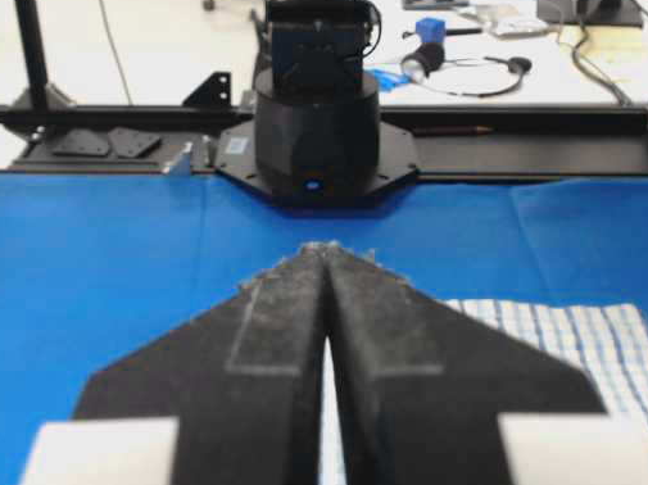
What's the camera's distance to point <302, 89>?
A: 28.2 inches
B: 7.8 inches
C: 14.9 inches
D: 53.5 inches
A
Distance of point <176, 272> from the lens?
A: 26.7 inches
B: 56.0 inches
A
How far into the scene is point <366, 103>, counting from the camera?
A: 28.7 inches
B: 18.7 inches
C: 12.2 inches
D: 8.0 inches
A
